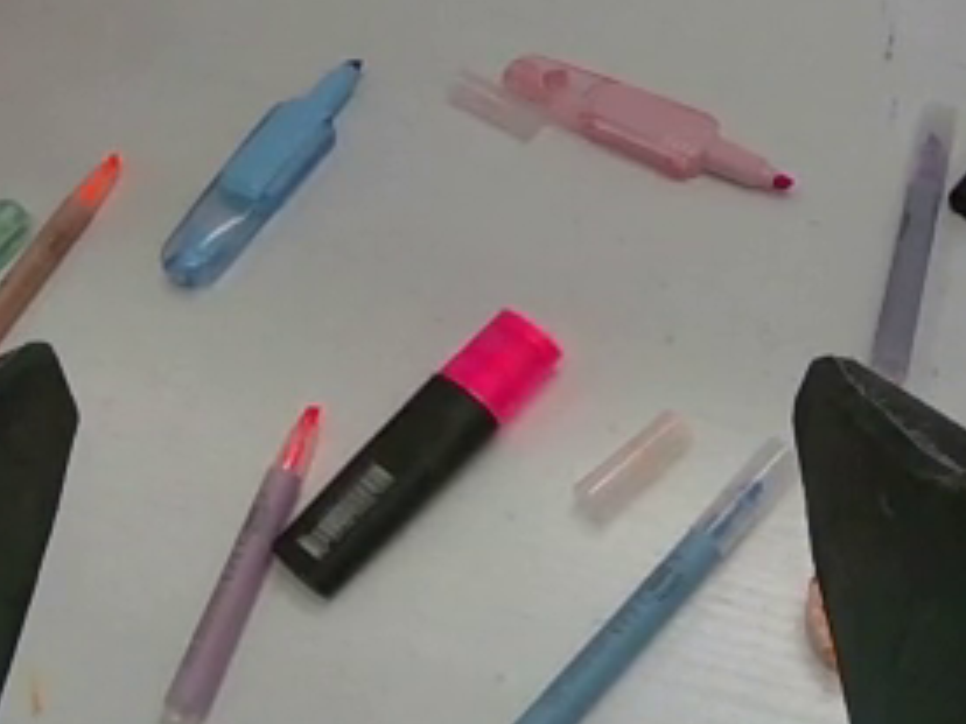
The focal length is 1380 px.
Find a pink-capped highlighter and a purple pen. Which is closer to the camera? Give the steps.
Pink-capped highlighter: at (638, 124), depth: about 49.2 cm
Purple pen: at (232, 596), depth: about 39.5 cm
Depths: 39.5 < 49.2
Closer to the camera: purple pen
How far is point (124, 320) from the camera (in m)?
0.470
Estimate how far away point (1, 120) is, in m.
0.542
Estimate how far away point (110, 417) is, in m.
0.445
